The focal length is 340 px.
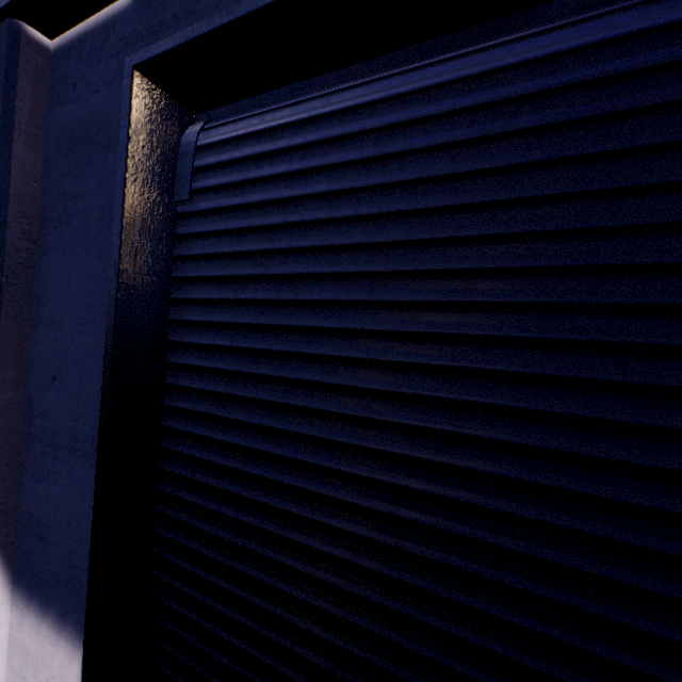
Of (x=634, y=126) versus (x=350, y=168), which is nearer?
(x=634, y=126)

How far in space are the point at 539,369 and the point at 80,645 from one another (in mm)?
2934

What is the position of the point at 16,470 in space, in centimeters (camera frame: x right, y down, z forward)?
(-225, 90, 236)

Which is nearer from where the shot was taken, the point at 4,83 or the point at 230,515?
the point at 230,515

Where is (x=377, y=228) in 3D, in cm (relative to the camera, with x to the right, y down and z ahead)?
(17, -52, 159)

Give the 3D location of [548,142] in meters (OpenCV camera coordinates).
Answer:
(0.79, -0.76, 1.30)

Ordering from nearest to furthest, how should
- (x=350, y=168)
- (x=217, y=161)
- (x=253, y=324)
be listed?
(x=350, y=168), (x=253, y=324), (x=217, y=161)

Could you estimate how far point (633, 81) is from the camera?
1.19 meters

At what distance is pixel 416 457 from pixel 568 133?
1.40 m

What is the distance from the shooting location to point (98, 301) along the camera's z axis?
204 cm

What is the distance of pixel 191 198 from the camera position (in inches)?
83.6

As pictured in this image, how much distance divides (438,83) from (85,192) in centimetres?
214

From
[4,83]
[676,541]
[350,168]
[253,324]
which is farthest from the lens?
[4,83]

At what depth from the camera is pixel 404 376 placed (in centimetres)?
151

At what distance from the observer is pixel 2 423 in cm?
228

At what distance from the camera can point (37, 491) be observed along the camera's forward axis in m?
2.27

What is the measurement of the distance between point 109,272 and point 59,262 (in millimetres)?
562

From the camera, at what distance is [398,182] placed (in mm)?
1556

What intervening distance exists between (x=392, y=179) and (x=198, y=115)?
1570mm

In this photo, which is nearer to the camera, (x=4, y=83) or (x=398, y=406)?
(x=398, y=406)

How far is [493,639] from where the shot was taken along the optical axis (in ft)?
4.35

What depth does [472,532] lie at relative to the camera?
4.50 ft

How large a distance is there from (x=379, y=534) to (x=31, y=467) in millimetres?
2412
